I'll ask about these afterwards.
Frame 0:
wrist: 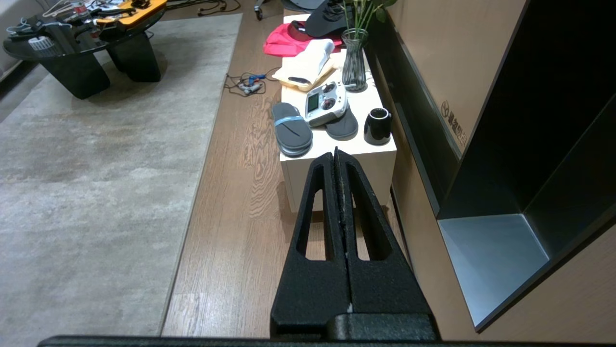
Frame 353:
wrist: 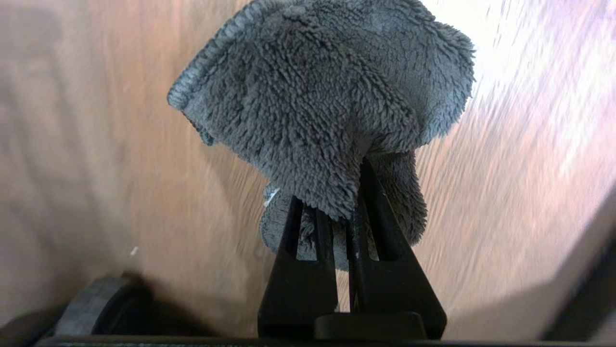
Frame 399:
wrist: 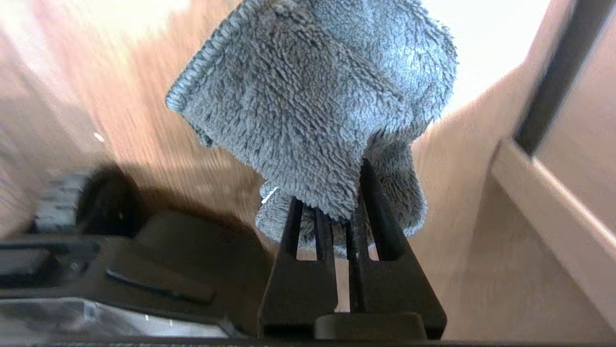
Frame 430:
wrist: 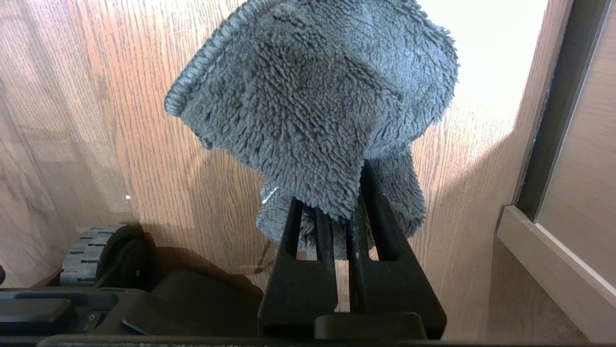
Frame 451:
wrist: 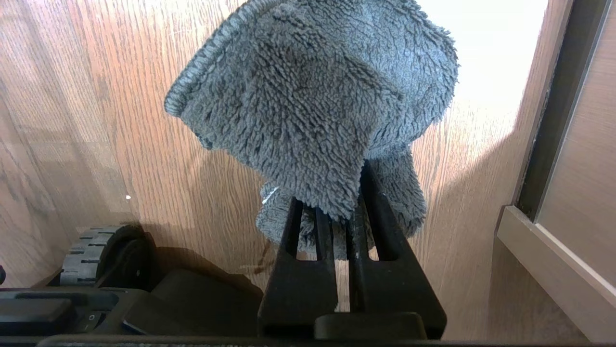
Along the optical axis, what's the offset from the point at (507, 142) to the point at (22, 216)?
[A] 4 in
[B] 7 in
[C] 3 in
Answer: C
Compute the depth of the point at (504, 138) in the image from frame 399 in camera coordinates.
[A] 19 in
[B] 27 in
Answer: A
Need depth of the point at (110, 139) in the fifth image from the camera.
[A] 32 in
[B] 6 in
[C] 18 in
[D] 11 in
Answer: C
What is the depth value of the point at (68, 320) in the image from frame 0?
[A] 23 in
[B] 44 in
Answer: B
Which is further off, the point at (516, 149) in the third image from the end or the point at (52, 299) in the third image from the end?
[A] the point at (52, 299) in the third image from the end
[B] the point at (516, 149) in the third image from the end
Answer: B
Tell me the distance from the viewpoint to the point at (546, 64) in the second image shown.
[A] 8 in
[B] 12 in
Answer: B
